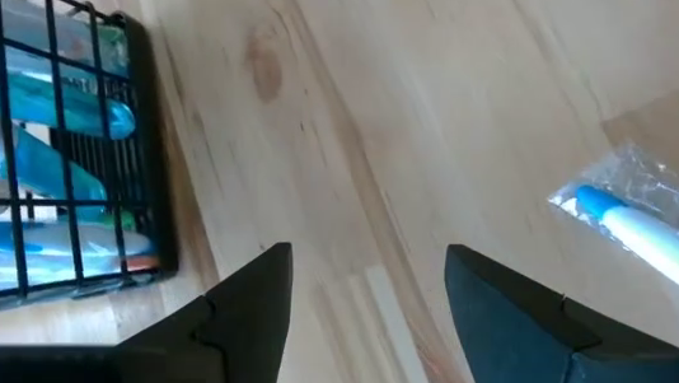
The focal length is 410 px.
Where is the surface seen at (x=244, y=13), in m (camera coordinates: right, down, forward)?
(-0.050, -0.093, 0.214)

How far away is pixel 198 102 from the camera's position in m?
0.23

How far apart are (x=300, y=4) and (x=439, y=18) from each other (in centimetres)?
6.9

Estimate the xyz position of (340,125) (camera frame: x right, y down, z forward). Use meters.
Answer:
(0.000, -0.030, 0.188)

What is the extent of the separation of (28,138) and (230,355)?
17.3cm

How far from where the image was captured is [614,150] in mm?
143

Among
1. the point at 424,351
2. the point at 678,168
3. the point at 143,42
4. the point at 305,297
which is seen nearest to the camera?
the point at 678,168

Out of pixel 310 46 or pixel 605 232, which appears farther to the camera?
pixel 310 46

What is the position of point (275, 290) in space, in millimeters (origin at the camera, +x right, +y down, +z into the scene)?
(-13, 21, 85)

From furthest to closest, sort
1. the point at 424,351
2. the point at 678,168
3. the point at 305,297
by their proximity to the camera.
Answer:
the point at 305,297 > the point at 424,351 > the point at 678,168

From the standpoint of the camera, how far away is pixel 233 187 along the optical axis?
21.2cm

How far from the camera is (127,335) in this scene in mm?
240

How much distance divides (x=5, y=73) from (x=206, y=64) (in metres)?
0.09

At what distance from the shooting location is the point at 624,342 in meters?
0.06

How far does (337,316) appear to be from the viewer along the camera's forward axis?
0.18 metres

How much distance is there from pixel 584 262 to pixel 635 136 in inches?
1.81

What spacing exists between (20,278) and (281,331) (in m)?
0.13

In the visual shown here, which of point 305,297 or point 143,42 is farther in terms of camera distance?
point 143,42

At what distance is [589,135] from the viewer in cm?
14.6

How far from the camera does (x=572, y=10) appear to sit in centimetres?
15.1

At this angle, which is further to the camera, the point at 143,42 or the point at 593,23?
the point at 143,42

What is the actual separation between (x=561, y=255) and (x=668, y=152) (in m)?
0.05

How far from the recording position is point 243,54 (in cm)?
21.4
